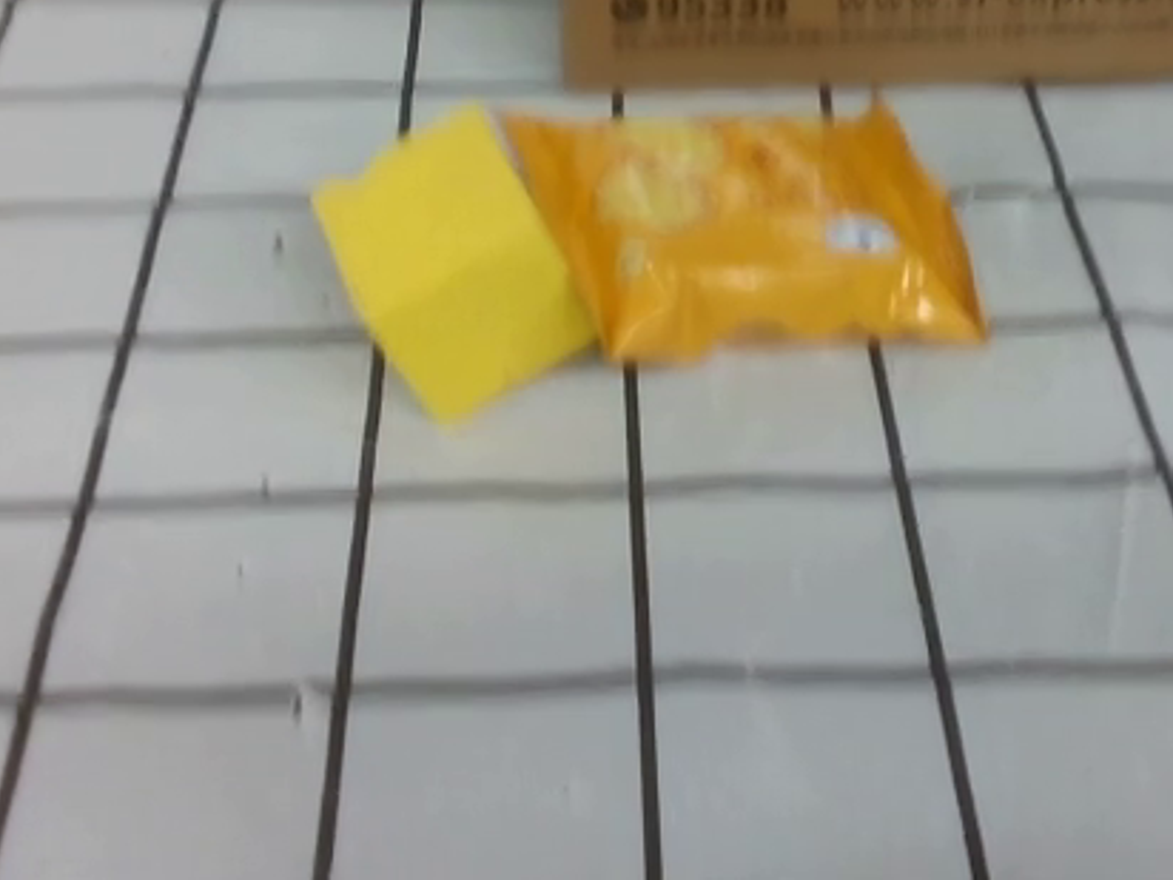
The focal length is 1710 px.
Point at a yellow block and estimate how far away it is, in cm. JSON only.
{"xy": [451, 263], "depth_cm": 30.6}
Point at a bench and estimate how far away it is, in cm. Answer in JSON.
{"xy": [132, 599], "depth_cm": 29.3}
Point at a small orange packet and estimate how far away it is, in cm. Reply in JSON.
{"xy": [747, 234], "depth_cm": 32.8}
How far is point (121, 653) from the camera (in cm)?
28.5
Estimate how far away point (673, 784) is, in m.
0.269
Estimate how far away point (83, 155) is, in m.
0.383
